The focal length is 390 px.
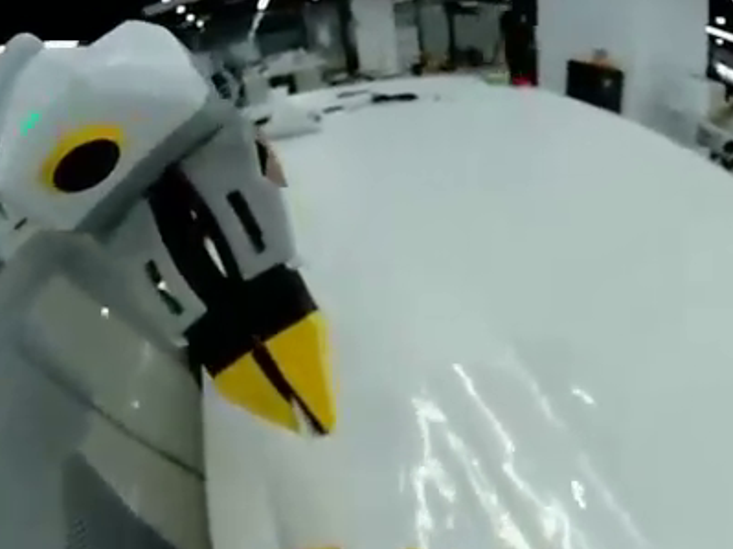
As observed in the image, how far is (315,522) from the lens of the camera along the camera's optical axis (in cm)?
17.1

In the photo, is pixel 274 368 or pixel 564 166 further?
pixel 564 166

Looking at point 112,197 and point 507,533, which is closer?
point 112,197

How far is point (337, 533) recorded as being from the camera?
0.17m

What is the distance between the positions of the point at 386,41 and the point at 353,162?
382.0cm

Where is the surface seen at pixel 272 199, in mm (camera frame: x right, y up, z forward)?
(-34, 28, 138)

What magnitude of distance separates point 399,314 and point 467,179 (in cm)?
27.9

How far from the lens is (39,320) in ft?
0.64

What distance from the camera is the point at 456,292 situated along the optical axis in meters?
0.31

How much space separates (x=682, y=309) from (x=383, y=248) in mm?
299

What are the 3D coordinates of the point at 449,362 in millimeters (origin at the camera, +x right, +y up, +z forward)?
(56, -58, 252)

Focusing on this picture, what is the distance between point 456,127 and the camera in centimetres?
71.0

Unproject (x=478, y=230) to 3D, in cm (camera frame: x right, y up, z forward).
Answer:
(11.3, 4.8, 38.7)

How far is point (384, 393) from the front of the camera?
237mm

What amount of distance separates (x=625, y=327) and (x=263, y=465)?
0.29m

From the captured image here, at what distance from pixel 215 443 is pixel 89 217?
164 millimetres

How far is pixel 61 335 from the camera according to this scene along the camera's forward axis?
0.691ft

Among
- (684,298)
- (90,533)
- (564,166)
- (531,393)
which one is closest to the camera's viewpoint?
(90,533)

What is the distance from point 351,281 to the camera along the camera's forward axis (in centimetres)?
33.2

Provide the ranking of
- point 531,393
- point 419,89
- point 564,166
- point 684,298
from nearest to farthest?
point 531,393, point 684,298, point 564,166, point 419,89

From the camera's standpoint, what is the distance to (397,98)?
3.120 ft

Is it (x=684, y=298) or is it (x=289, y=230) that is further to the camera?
(x=684, y=298)

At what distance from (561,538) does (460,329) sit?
0.532 ft
